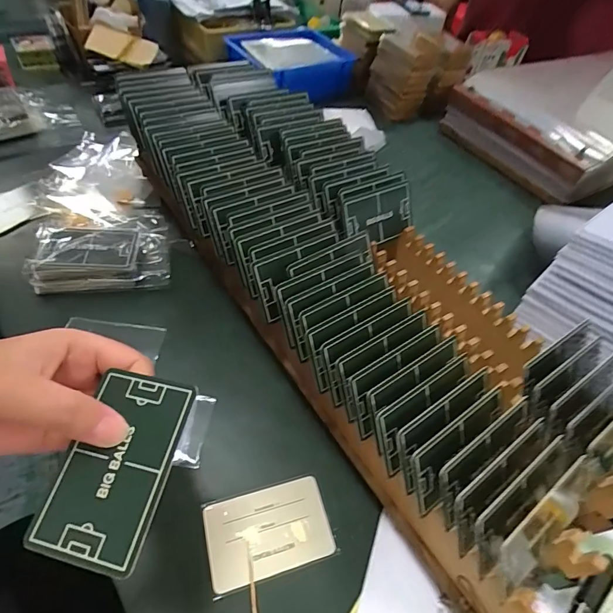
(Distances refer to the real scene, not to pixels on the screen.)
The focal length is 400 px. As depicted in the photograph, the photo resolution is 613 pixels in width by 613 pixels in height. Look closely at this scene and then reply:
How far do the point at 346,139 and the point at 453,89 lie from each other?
1.147 feet

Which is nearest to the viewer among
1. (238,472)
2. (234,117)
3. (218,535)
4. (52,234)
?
(218,535)

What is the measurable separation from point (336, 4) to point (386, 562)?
1079 mm

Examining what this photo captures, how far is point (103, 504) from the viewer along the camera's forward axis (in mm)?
180

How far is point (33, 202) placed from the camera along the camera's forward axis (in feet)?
1.50

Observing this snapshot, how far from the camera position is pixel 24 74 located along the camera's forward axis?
26.68 inches

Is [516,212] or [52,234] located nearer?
[52,234]

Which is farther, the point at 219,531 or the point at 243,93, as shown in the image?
the point at 243,93

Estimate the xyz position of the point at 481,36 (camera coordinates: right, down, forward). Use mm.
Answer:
(358, -553, 811)

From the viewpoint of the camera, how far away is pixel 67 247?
0.39 meters

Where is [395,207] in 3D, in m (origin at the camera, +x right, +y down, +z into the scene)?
(0.087, -0.096, 0.385)

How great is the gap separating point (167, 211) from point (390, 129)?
42.1 centimetres

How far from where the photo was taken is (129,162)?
0.51m

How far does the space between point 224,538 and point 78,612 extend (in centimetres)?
20.8

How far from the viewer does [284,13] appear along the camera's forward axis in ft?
2.58

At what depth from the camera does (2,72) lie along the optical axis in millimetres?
577

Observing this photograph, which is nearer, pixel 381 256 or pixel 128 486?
pixel 128 486

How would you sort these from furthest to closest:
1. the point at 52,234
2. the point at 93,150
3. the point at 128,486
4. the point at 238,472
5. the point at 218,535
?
the point at 93,150, the point at 52,234, the point at 238,472, the point at 218,535, the point at 128,486

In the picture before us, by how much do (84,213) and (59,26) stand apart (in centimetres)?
44.9

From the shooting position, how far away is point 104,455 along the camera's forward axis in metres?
0.19

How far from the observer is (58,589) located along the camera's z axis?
1.201 ft

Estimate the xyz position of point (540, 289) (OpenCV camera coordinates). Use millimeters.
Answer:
(223, -16, 377)

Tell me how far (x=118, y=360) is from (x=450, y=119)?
66.3 cm
